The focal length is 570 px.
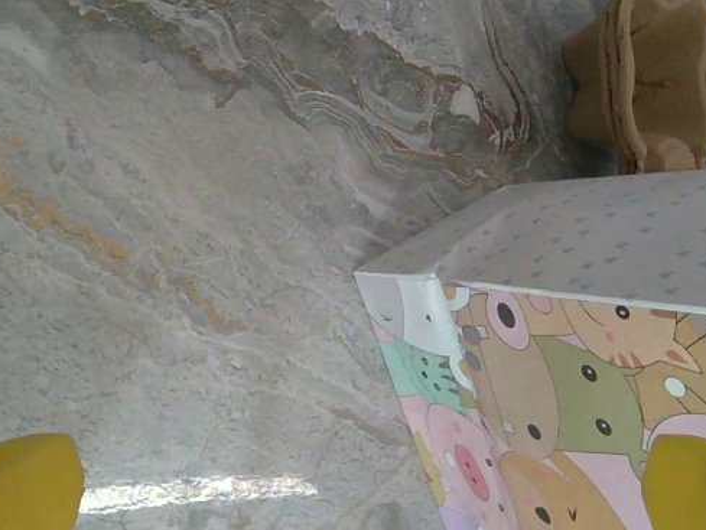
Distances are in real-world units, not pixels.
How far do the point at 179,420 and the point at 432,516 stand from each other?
0.148 meters

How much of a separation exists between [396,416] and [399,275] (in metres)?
0.085

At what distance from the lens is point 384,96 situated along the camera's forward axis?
0.265 meters

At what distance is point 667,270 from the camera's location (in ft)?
0.507

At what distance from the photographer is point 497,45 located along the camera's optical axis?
1.002 ft

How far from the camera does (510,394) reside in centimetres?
20.6

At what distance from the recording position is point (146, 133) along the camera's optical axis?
206 millimetres

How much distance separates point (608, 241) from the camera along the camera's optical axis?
18.2 cm

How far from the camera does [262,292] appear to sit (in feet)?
0.770

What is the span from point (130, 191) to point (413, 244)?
123 millimetres

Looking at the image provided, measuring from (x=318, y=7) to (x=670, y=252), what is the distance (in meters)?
0.172

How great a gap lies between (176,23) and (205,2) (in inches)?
0.61

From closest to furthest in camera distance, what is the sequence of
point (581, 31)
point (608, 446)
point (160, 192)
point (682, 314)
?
1. point (682, 314)
2. point (608, 446)
3. point (160, 192)
4. point (581, 31)

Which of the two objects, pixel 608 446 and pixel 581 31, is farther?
pixel 581 31

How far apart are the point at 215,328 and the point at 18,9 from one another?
0.423ft

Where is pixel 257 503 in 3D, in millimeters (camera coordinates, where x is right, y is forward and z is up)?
(-40, 238, -99)

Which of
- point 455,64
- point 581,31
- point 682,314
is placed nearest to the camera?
point 682,314

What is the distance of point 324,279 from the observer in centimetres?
25.1

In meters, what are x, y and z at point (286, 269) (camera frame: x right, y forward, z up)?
(-0.028, 0.240, -0.002)

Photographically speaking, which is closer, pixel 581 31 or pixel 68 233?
pixel 68 233

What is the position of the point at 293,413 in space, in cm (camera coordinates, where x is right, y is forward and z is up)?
(-2.6, 24.5, -6.4)

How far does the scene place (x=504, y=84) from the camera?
0.310 meters

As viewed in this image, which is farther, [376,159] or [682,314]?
[376,159]
